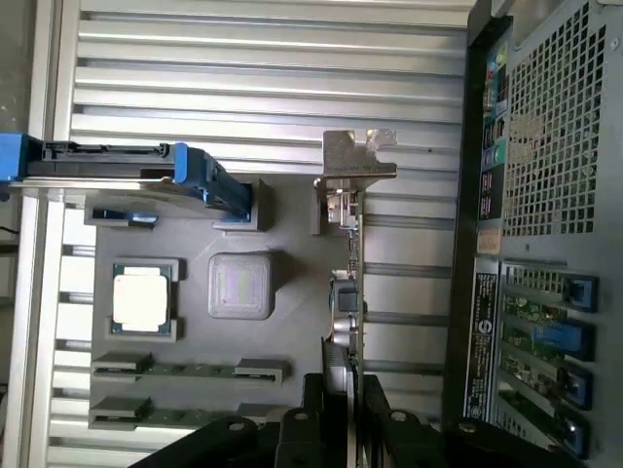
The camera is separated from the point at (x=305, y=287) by 30.5 cm.
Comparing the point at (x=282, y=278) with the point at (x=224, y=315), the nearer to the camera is the point at (x=224, y=315).
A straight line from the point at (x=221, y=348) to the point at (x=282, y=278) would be 7.4 cm long.
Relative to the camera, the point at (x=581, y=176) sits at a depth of 17.5 cm.
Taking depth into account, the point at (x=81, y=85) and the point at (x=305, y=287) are 25.7 cm apart.
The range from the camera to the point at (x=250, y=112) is 31.6 cm.
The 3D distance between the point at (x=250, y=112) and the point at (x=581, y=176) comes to 23.7 cm.
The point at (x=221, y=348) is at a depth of 30.4 cm.
